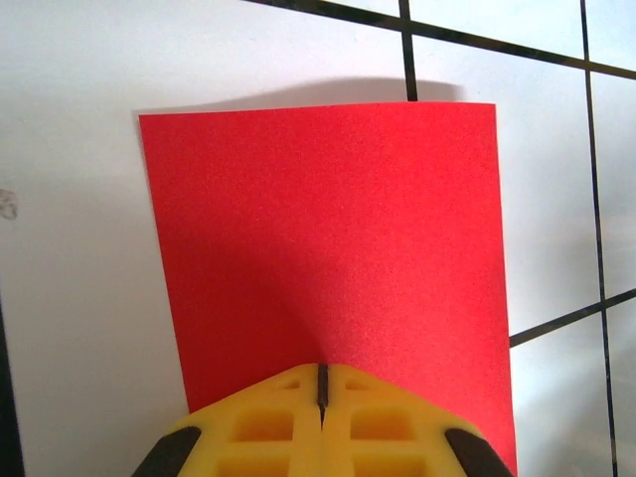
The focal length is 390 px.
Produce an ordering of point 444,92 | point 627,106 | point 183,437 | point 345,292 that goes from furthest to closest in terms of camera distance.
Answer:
point 627,106 → point 444,92 → point 345,292 → point 183,437

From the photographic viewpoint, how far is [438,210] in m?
0.108

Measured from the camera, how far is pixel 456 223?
0.112 metres

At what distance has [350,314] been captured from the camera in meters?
0.096

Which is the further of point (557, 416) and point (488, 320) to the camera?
point (557, 416)

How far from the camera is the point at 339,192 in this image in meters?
0.094

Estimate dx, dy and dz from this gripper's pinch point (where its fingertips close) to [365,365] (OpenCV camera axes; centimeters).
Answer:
(1.1, -0.3, 0.5)

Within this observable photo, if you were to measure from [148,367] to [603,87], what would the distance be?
20.2 cm

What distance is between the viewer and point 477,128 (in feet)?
0.361

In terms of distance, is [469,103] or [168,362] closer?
[168,362]

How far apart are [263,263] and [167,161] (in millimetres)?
29

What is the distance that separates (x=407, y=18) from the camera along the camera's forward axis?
0.365 ft

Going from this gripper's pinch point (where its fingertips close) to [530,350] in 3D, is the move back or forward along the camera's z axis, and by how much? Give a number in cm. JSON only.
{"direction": "forward", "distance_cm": 4.5}

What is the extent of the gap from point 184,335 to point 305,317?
27 millimetres

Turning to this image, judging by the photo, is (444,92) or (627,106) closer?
(444,92)

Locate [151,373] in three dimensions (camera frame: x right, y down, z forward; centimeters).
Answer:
(-3.2, 2.6, 7.7)

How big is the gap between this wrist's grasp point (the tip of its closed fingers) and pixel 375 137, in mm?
61

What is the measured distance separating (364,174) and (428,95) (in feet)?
0.127

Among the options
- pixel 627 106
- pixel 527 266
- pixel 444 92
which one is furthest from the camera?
pixel 627 106

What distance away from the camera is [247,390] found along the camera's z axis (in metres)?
0.078

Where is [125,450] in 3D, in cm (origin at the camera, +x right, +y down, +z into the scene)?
(-3.6, 4.0, 7.4)

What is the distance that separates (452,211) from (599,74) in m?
0.117

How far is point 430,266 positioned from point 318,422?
58 mm

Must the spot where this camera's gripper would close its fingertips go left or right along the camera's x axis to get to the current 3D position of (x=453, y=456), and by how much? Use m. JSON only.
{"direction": "right", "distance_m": 0.019}

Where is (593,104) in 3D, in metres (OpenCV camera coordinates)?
(0.116, -0.057, 0.163)

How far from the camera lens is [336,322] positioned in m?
0.094

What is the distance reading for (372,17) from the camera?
0.343 feet
